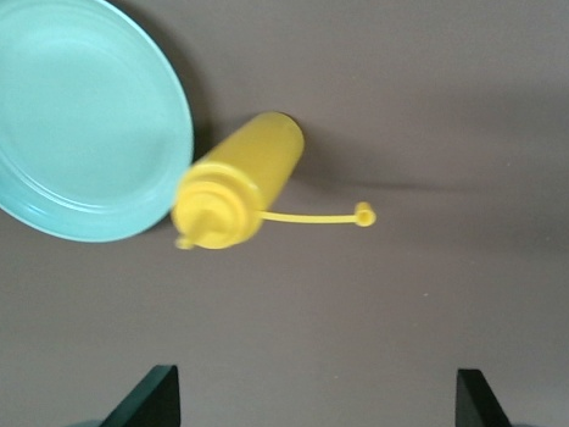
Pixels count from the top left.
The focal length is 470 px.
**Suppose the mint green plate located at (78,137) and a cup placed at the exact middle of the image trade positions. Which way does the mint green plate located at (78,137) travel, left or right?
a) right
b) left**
a) right

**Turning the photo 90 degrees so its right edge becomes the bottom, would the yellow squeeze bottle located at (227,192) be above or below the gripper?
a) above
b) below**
a) above

